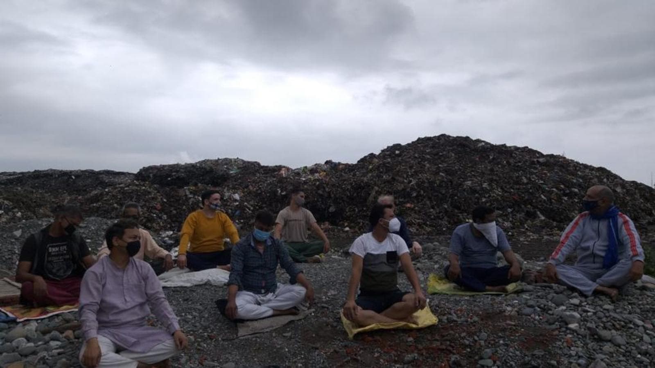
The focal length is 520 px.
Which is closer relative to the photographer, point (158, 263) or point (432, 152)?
point (158, 263)

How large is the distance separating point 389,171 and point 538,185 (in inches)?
165

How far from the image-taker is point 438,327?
4.70 m

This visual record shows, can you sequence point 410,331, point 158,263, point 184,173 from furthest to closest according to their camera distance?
point 184,173 → point 158,263 → point 410,331

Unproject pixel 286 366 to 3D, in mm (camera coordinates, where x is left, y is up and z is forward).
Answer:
(326, -1464, 4117)

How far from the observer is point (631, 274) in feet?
17.1

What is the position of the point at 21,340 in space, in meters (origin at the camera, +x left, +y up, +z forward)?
(2.55, -1.31, 4.30)

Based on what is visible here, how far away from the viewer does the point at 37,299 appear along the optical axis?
486 centimetres

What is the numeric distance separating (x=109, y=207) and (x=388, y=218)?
11.4 meters

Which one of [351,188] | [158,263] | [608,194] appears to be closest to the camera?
[608,194]

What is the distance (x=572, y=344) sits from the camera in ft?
14.3

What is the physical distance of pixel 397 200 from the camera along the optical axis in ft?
45.1

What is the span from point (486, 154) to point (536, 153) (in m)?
2.02

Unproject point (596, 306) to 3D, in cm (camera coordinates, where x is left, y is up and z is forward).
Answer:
(-263, -121, 505)

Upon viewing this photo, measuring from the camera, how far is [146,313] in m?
3.80

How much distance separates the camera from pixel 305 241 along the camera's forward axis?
8.25 meters

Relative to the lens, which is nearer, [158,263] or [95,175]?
[158,263]

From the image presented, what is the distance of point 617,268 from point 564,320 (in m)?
1.09

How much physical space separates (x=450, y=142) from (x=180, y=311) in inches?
544

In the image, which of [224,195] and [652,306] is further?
[224,195]

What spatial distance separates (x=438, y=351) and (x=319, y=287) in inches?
84.8

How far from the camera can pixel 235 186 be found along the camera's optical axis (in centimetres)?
1667

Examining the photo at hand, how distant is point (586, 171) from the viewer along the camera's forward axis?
16234mm
